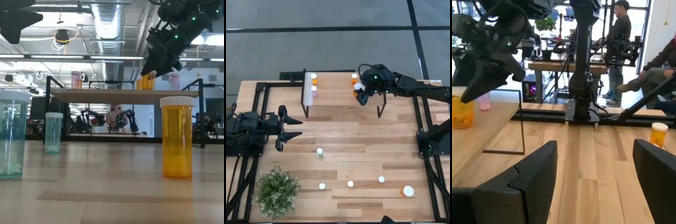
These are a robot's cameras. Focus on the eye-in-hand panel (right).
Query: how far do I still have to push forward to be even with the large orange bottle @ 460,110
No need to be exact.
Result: 24 centimetres or so.
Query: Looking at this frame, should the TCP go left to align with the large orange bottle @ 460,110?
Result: yes
